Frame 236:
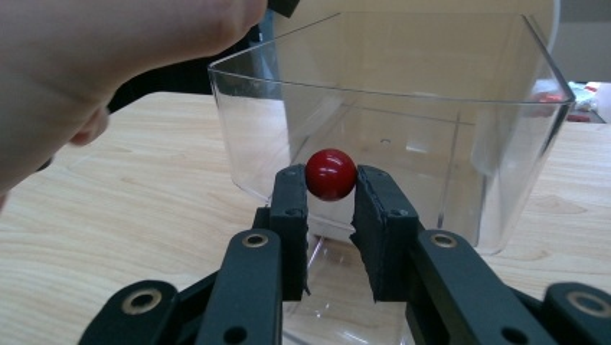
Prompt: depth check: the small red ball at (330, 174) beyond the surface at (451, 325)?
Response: yes

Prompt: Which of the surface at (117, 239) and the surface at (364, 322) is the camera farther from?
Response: the surface at (117, 239)

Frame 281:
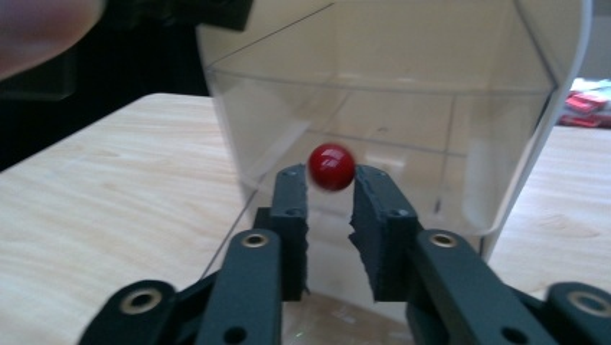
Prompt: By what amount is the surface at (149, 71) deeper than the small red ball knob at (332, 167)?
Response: 1.216 m

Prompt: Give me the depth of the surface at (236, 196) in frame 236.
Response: 0.326 m

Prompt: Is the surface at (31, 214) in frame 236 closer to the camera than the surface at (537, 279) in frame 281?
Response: no

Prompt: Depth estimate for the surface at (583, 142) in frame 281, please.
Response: 0.348 m

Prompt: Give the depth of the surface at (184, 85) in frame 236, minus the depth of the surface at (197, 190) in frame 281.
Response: 1.109 m

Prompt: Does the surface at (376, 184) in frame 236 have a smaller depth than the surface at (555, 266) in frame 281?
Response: yes

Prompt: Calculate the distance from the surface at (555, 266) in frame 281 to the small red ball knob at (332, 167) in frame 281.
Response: 0.221 m

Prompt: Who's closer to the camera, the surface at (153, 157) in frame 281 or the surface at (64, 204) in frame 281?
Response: the surface at (64, 204) in frame 281

